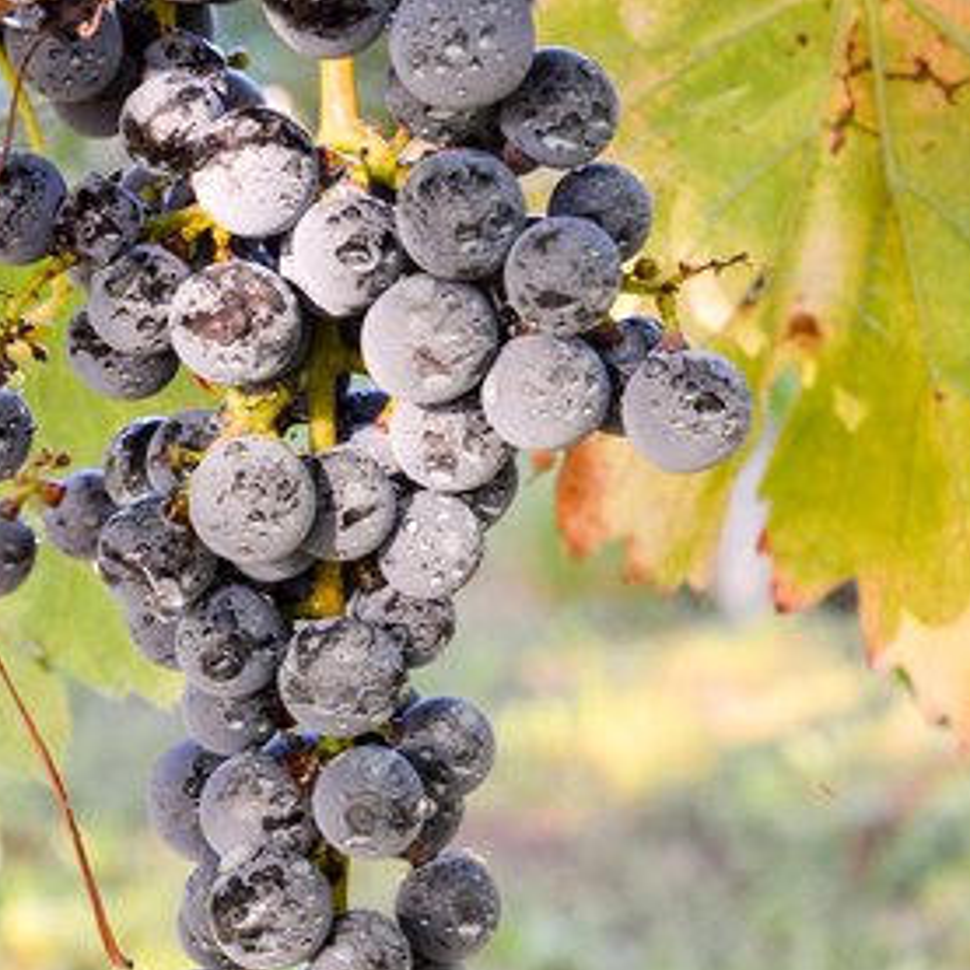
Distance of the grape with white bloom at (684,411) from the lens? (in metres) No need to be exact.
Approx. 0.36 m
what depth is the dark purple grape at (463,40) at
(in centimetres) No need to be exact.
Approx. 35 cm
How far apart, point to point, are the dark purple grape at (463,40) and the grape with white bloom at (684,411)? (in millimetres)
Approx. 49 mm
